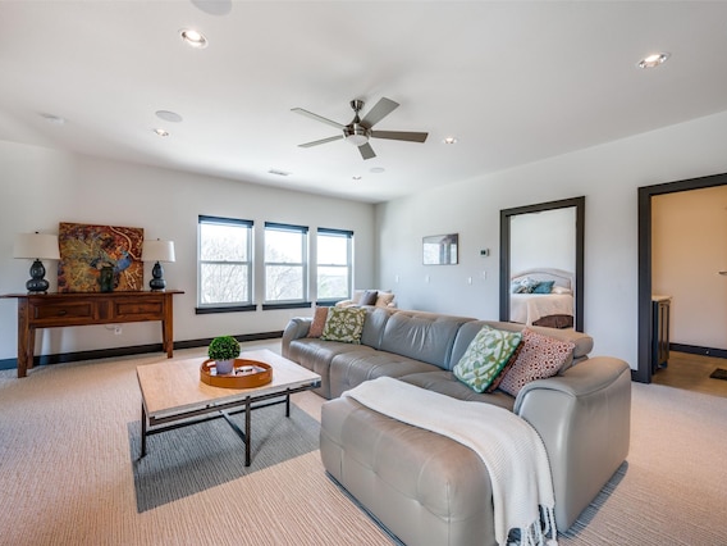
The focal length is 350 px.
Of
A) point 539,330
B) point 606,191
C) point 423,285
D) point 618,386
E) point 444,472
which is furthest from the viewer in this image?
point 423,285

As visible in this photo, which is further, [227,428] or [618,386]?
[227,428]

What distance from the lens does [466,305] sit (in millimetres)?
5603

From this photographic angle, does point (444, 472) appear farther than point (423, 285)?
No

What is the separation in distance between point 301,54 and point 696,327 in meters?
6.39

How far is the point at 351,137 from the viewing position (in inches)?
118

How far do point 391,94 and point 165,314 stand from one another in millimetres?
3945

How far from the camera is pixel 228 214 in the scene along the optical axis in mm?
5650

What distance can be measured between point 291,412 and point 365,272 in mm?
4634

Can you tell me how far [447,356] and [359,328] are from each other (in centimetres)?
114

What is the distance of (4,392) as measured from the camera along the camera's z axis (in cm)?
335

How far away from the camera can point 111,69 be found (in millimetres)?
2580

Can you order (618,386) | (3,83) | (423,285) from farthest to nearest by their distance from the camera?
1. (423,285)
2. (3,83)
3. (618,386)

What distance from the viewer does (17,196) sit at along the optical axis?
4194 millimetres

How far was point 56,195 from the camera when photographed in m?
4.41

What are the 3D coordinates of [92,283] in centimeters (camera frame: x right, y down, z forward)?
(-352, 14, 453)

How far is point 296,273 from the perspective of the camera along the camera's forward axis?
6.48 m

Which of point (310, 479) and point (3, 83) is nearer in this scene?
point (310, 479)

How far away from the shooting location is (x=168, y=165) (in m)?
4.94

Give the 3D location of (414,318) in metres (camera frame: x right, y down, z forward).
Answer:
(0.49, 0.44, 3.35)

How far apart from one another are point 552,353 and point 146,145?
465cm

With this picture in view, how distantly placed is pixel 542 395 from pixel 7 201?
585cm

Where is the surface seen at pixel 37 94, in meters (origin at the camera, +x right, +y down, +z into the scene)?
(-2.77, -1.52, 2.96)
